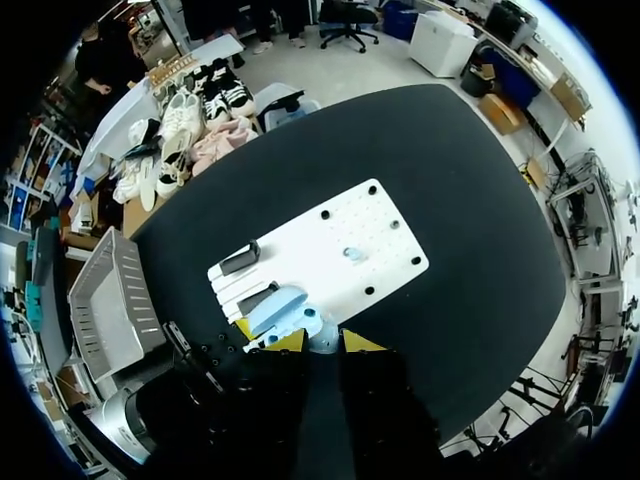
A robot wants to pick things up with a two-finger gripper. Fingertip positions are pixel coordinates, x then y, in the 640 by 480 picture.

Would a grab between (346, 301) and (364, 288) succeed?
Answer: No

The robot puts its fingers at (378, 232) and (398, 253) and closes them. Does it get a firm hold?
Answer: No

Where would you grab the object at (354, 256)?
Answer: [[340, 261], [361, 247]]

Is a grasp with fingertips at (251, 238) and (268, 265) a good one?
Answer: Yes

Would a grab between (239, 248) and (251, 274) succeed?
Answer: Yes

